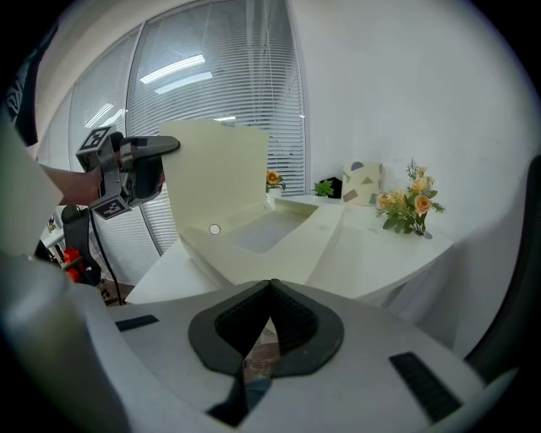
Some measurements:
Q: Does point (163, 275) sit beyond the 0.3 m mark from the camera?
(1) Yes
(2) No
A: 2
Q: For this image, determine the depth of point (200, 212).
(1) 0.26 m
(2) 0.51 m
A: 1
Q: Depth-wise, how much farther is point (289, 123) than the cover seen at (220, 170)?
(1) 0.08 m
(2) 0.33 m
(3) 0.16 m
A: 2
